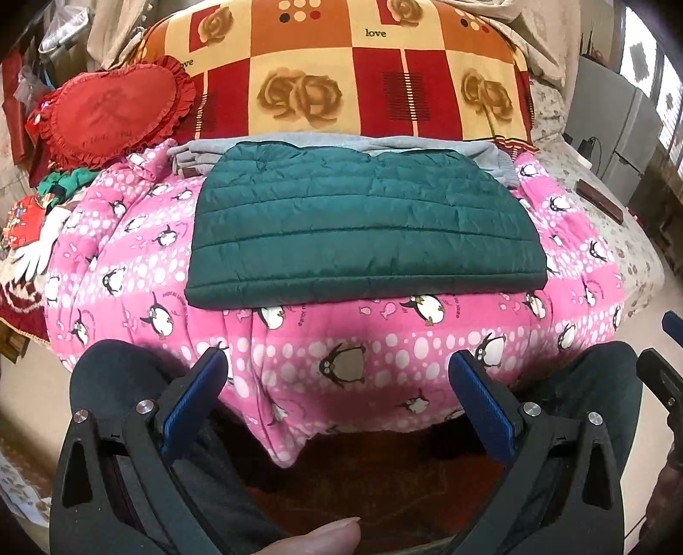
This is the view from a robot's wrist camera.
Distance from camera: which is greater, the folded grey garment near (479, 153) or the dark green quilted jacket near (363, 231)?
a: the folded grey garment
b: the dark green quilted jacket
a
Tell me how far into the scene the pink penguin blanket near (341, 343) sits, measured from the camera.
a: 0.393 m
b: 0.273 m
b
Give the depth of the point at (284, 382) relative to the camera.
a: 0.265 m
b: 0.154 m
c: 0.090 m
a
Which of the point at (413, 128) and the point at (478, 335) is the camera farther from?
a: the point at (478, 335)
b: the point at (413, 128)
b
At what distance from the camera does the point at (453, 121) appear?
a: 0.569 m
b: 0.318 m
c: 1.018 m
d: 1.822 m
a
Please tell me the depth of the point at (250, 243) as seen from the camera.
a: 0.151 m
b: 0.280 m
b
